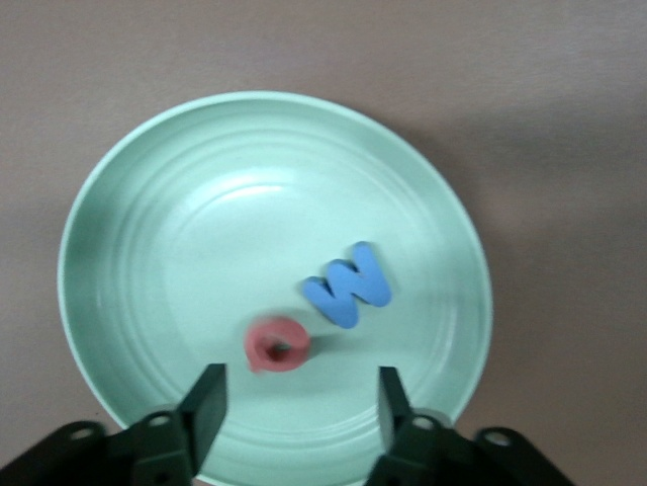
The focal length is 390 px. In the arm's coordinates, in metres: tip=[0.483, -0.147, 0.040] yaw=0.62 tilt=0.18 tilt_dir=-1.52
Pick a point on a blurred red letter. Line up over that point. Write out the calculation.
Blurred red letter: pixel (278, 346)
Where the gripper would land: (314, 347)
Offset right in the picture ≈ -0.018 m
Offset up in the picture ≈ 0.002 m
Picture right, in the arm's axes = (cos(yaw), sin(yaw)) = (cos(0.62), sin(0.62)) = (0.814, 0.581)
Picture up, in the arm's axes = (-sin(yaw), cos(yaw)) = (-0.581, 0.814)
Move = offset right × picture right + offset up × picture up = -0.018 × (0.814, 0.581) + 0.002 × (-0.581, 0.814) = (-0.016, -0.009) m
Target = tip + move = (0.483, -0.147) + (-0.016, -0.009) = (0.467, -0.156) m
Distance to move = √((-0.016)² + (-0.009)²) = 0.018 m
Already lined up (within 0.02 m)? 0.018 < 0.02, so yes
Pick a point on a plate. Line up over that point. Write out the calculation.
Plate: pixel (152, 223)
Where the gripper would land: (314, 347)
Offset right in the picture ≈ -0.080 m
Offset up in the picture ≈ 0.067 m
Picture right, in the arm's axes = (cos(yaw), sin(yaw)) = (cos(0.62), sin(0.62)) = (0.814, 0.581)
Picture up, in the arm's axes = (-sin(yaw), cos(yaw)) = (-0.581, 0.814)
Move = offset right × picture right + offset up × picture up = -0.080 × (0.814, 0.581) + 0.067 × (-0.581, 0.814) = (-0.104, 0.008) m
Target = tip + move = (0.483, -0.147) + (-0.104, 0.008) = (0.379, -0.139) m
Distance to move = √((-0.104)² + 0.008²) = 0.104 m
Already lined up (within 0.02 m)? 0.104 ≥ 0.02, so no
